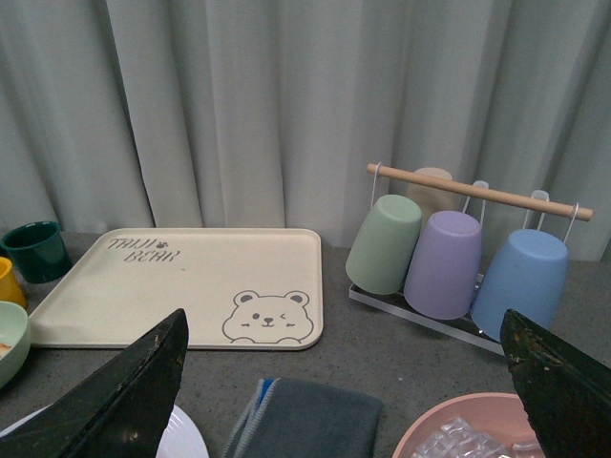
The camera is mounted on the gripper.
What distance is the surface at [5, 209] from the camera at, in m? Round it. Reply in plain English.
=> The depth of the surface at [5, 209] is 0.68 meters.
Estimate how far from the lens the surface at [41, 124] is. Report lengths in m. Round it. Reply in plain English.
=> The surface at [41, 124] has a depth from the camera of 0.60 meters.
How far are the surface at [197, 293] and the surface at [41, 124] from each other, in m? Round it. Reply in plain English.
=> From the surface at [197, 293] to the surface at [41, 124] it is 0.38 meters.
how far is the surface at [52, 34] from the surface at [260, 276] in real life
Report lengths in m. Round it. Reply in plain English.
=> The 3D distance between the surface at [260, 276] and the surface at [52, 34] comes to 0.43 meters.
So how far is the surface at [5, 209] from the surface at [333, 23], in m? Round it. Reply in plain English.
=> The distance from the surface at [5, 209] to the surface at [333, 23] is 0.65 meters.
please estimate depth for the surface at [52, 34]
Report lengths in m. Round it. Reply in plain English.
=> The camera is separated from the surface at [52, 34] by 0.50 meters.
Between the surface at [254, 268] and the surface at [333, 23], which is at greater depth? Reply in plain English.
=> Of the surface at [254, 268] and the surface at [333, 23], the camera is farther from the surface at [254, 268].
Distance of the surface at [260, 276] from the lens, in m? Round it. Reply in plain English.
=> Relative to the camera, the surface at [260, 276] sits at a depth of 0.58 meters.
